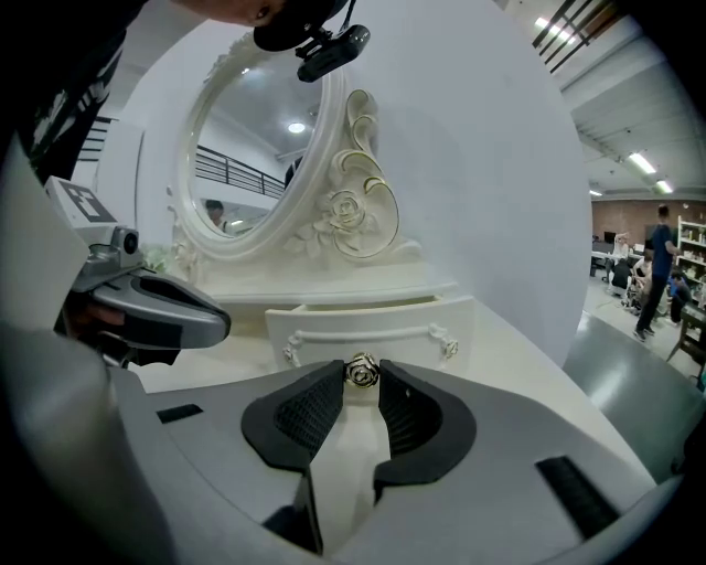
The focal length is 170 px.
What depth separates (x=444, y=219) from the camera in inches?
9.64

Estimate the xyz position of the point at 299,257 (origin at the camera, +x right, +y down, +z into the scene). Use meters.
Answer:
(-0.109, -0.044, 0.292)

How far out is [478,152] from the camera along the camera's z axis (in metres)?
0.206

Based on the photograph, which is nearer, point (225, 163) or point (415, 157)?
point (415, 157)

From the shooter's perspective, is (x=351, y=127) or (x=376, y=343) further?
(x=351, y=127)

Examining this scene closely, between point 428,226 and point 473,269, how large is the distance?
0.376 ft

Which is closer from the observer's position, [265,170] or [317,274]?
[317,274]

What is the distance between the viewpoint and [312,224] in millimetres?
270

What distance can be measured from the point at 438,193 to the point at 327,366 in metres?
0.280

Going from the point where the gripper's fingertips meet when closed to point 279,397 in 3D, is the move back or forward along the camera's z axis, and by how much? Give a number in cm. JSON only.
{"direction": "back", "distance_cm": 4.9}

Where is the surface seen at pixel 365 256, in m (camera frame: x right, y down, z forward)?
(0.010, -0.041, 0.267)

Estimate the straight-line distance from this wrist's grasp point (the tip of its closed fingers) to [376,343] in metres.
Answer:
0.022

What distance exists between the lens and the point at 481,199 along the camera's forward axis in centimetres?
22.7

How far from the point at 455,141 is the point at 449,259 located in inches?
8.05

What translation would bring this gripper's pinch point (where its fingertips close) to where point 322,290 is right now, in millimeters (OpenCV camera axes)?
(-31, -44, 63)

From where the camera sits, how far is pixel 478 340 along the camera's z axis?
0.181m

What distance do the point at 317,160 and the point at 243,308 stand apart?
0.253 m

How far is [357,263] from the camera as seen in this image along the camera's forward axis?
273 millimetres

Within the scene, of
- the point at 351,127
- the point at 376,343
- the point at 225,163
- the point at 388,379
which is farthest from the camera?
the point at 225,163

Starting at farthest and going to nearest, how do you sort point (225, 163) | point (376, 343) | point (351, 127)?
point (225, 163), point (351, 127), point (376, 343)

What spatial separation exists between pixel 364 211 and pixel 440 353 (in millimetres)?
211

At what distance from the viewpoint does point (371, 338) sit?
0.362 ft

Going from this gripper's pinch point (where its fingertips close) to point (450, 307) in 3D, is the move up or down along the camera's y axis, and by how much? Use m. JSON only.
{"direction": "up", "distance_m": 0.034}

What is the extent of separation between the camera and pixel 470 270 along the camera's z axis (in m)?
0.264

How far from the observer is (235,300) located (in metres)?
0.196

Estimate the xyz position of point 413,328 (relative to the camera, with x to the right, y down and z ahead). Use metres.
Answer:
(0.037, 0.032, 0.110)

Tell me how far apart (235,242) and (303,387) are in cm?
34.1
